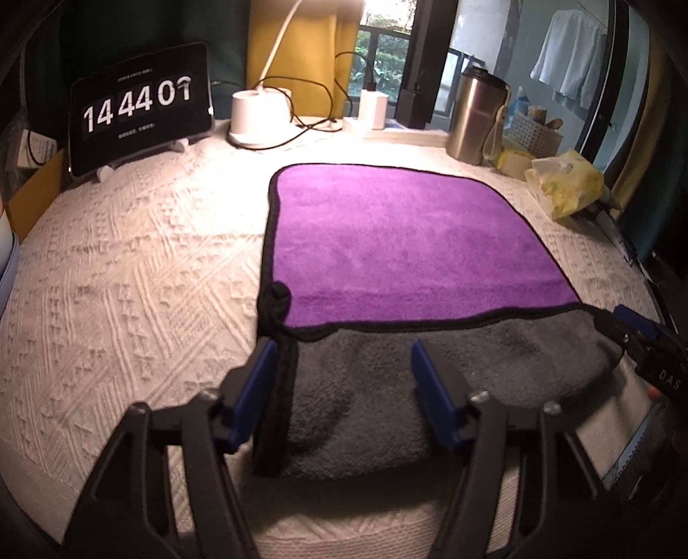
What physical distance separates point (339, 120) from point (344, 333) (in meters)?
0.414

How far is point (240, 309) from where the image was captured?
0.155 metres

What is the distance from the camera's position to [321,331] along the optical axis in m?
0.140

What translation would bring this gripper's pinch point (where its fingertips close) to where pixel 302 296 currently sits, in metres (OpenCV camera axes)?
(-0.024, -0.024, 0.031)

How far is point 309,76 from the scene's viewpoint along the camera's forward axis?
12.88 inches

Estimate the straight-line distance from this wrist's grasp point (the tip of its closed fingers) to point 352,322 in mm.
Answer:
23

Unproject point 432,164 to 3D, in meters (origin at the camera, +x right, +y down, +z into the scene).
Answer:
(0.134, -0.170, 0.352)

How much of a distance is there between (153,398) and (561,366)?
0.254 metres

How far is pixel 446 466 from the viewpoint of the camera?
103mm

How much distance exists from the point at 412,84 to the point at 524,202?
1.217ft

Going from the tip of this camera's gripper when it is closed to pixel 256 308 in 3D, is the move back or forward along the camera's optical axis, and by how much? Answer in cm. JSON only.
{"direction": "forward", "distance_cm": 2.7}

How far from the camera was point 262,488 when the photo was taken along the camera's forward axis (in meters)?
0.090

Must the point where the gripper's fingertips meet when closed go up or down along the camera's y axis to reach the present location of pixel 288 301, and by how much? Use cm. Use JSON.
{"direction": "up", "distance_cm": 2.1}

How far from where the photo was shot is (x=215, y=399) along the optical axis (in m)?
0.071

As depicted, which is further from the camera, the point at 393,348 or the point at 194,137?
the point at 194,137

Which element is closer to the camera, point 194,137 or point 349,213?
point 349,213

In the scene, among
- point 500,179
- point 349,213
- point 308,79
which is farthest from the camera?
point 500,179

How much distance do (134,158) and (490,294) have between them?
491 millimetres

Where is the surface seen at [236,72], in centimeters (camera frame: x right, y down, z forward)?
(-17.8, -34.7, 31.6)

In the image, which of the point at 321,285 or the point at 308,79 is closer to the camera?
the point at 321,285

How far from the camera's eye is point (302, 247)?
0.190 meters

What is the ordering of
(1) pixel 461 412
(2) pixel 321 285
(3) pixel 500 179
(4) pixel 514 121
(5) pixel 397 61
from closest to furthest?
(1) pixel 461 412 → (2) pixel 321 285 → (3) pixel 500 179 → (4) pixel 514 121 → (5) pixel 397 61

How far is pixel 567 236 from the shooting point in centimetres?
28.0

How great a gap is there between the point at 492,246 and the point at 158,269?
0.949 ft

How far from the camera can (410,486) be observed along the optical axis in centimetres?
9.7

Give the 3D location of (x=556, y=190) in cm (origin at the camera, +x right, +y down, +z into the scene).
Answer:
(32.7, -13.5, 28.7)

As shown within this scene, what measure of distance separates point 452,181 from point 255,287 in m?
0.279
